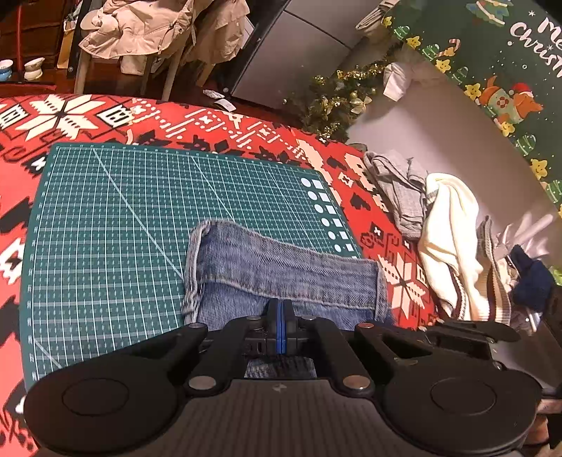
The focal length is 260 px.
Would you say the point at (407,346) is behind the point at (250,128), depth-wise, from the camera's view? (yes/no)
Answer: no
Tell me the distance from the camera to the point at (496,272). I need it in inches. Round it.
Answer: 11 inches
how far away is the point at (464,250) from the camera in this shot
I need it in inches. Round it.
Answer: 12 inches
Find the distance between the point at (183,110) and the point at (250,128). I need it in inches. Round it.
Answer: 3 inches
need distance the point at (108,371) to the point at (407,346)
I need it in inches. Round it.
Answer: 4 inches
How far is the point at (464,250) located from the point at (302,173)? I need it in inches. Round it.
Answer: 10 inches
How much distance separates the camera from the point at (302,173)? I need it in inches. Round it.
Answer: 12 inches
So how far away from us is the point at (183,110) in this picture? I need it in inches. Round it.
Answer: 10 inches
